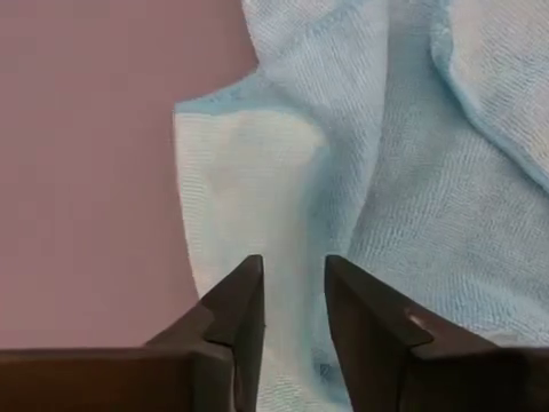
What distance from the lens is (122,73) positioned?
0.580 ft

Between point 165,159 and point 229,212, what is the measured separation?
62 millimetres

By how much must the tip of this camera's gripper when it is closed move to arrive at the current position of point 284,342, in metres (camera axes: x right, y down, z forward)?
(-0.002, 0.028, 0.020)

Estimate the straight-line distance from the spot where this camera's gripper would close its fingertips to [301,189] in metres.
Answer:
0.03

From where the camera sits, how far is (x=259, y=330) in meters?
0.09

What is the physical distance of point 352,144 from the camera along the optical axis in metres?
0.13

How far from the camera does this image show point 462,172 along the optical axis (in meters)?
0.14

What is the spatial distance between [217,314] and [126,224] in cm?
12.8

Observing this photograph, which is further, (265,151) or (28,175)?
(28,175)

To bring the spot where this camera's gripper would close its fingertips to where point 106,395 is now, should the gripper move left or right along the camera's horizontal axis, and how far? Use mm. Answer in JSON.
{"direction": "left", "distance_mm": 22}

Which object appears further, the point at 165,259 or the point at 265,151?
the point at 165,259

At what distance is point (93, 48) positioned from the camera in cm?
17.8

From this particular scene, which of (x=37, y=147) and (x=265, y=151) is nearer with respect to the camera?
(x=265, y=151)

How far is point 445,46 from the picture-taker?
0.471 ft

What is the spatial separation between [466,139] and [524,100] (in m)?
0.02

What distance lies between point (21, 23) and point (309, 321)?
7.81 inches

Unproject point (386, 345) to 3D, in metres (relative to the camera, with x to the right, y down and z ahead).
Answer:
(0.020, 0.025, 0.066)

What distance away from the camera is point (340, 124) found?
130 mm

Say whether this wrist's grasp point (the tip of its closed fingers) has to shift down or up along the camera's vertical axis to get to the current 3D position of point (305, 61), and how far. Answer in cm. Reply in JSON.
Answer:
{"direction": "up", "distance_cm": 7.2}

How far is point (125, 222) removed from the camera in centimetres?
18.0

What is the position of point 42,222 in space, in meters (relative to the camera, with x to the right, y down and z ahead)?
(-0.117, 0.008, 0.181)

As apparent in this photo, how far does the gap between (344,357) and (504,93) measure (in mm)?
115

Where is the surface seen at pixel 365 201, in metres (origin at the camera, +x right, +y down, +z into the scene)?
(0.035, -0.001, 0.143)

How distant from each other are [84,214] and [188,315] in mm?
137

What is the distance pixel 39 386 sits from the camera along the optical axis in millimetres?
35
